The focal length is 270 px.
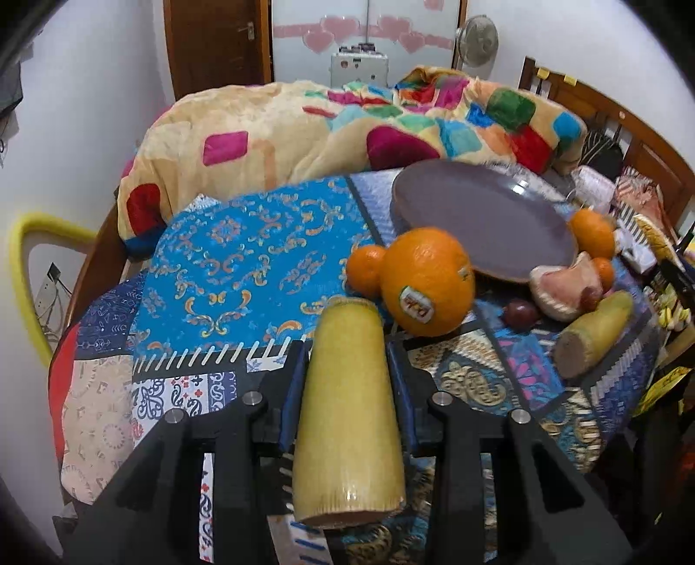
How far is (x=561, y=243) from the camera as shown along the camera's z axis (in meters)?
0.197

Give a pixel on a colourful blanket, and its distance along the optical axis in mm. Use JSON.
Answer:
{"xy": [347, 125], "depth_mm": 421}

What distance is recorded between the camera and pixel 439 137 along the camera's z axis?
1.636 feet

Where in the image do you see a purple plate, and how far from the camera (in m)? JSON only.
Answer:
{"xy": [482, 217], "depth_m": 0.235}

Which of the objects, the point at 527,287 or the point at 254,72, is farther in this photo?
the point at 254,72

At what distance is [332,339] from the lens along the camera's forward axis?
112 millimetres

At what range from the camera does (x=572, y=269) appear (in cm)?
15.5

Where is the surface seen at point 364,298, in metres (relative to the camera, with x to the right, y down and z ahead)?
(0.010, 0.012, 0.180)

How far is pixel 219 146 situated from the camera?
41.7cm

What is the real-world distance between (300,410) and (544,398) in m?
0.148

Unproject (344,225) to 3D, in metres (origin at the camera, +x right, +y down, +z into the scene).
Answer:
(-0.003, -0.048, 0.231)

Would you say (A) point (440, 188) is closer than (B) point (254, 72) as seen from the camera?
Yes

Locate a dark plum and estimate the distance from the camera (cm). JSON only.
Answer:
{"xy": [518, 313], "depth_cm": 15.3}

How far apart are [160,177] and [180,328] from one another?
17.59 inches

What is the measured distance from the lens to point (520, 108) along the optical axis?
1.678ft

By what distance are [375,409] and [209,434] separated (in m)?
0.053

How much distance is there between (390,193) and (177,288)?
0.220 meters

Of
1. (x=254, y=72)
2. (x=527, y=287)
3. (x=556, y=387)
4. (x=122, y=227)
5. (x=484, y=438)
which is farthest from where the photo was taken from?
(x=254, y=72)

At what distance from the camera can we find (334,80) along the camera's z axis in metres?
1.308

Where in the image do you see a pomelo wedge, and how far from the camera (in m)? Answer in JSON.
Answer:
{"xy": [565, 289], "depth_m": 0.145}

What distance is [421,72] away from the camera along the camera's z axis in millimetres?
834
